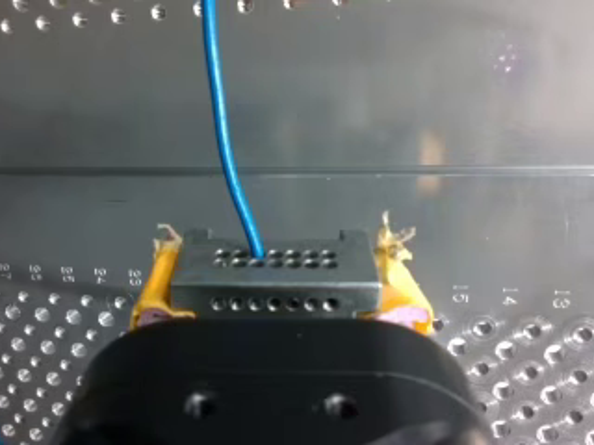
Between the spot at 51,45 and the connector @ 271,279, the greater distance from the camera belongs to the spot at 51,45.
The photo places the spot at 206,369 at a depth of 7.7 centimetres.
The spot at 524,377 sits 25.3 centimetres from the camera.
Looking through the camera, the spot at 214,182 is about 26.6 centimetres away.
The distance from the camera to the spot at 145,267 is 28.7 centimetres.
